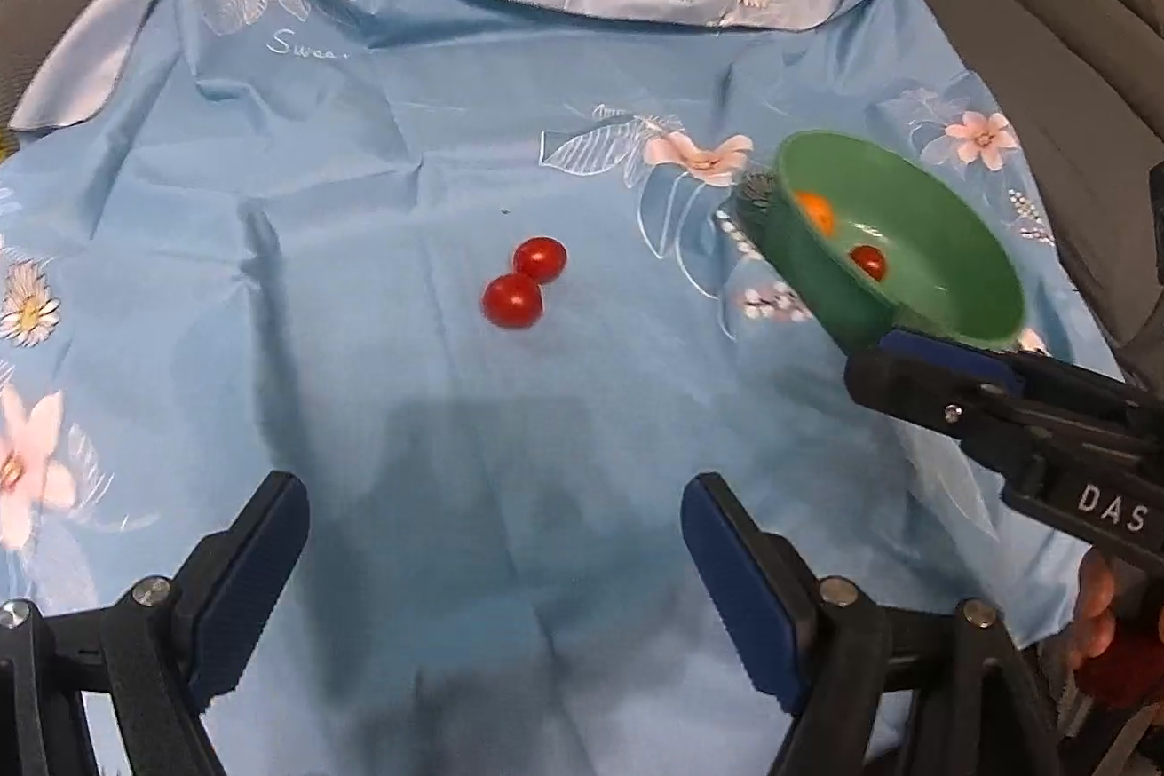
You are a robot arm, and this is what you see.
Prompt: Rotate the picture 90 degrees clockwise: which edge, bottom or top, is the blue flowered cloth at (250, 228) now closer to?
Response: top

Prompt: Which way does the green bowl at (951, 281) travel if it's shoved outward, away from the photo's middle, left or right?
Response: right

